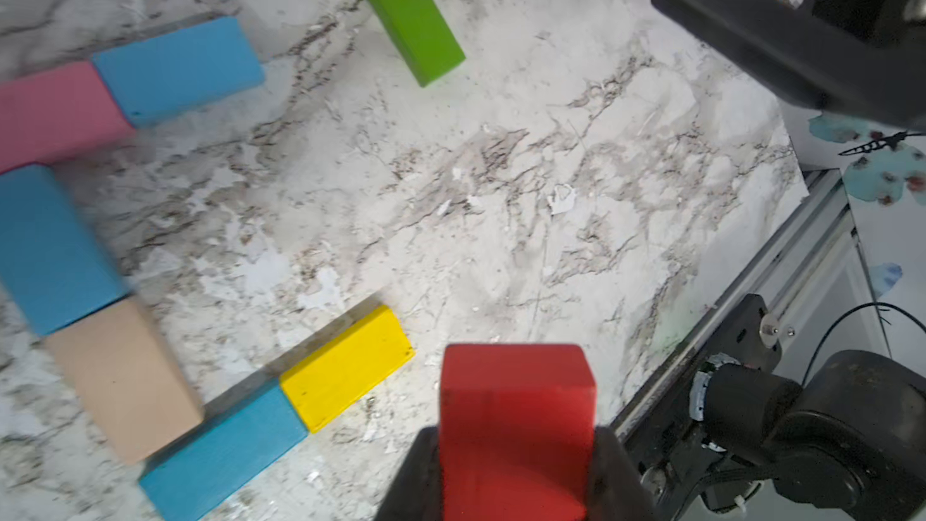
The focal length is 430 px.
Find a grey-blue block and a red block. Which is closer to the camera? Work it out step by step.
Grey-blue block: at (199, 471), depth ≈ 18.9 cm
Red block: at (519, 392), depth ≈ 7.5 cm
Compare the depths: 7.5 < 18.9
Answer: red block
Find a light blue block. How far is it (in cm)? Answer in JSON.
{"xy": [165, 76], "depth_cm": 18.9}
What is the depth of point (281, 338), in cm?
22.0
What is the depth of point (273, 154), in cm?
22.2
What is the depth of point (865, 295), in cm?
53.9
